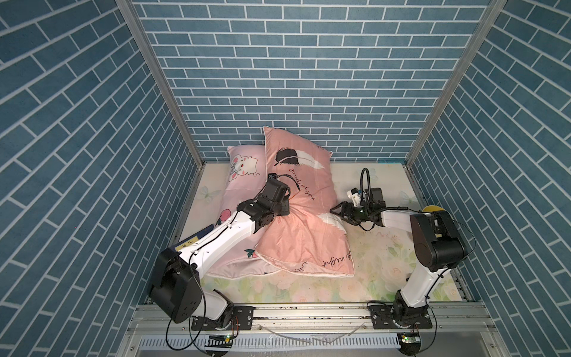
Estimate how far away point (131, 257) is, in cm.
74.8
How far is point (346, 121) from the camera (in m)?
1.067
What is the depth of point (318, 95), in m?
0.964
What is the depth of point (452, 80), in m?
0.897
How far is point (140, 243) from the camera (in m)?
0.790
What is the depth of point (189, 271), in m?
0.415
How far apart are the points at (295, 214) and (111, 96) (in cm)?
69.2
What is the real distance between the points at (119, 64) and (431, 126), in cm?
128.3
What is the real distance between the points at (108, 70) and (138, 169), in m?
0.316
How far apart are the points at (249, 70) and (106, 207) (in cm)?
68.1
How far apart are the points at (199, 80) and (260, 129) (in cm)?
33.3
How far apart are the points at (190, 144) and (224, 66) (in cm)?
46.7
